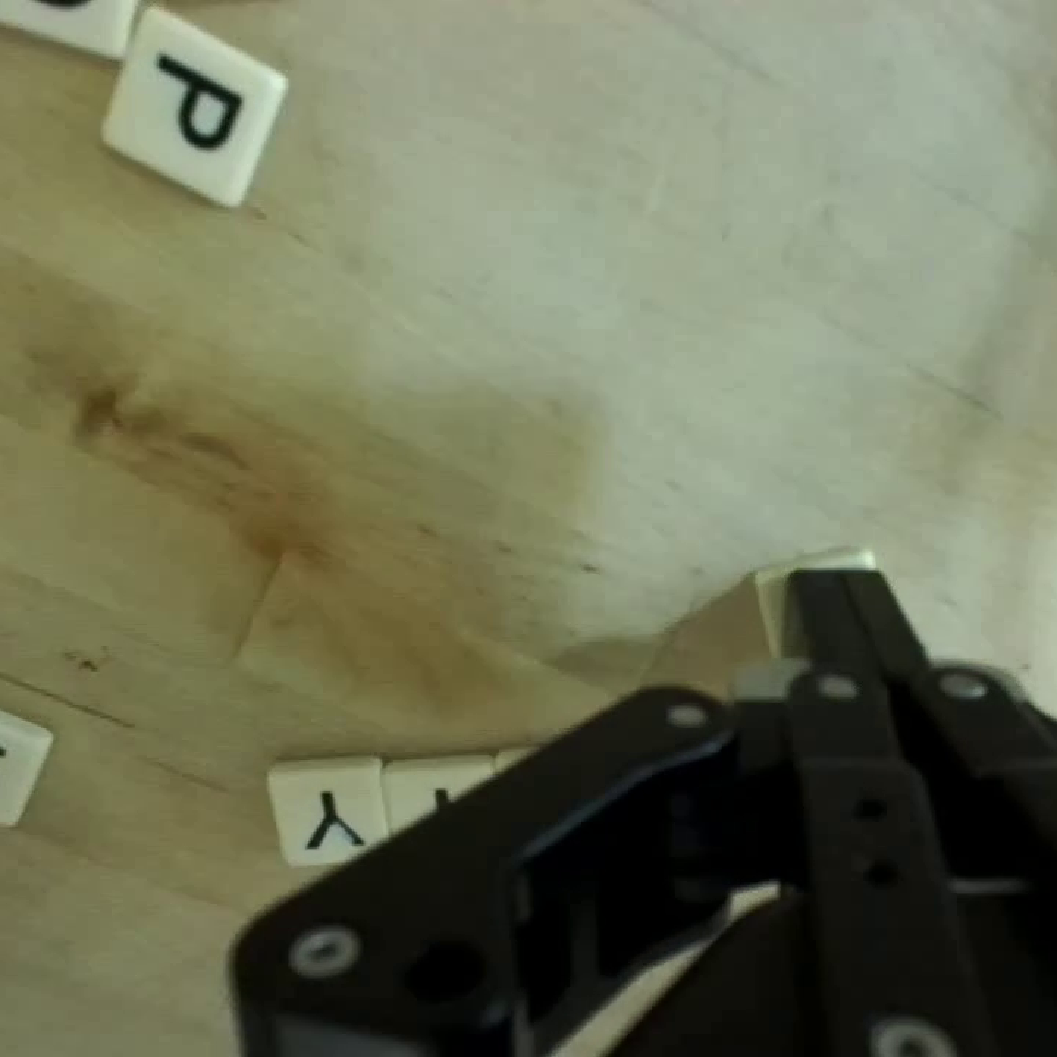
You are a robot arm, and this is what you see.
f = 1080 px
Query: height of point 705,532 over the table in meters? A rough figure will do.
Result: About 0.00 m.
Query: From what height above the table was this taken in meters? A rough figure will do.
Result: About 0.16 m.
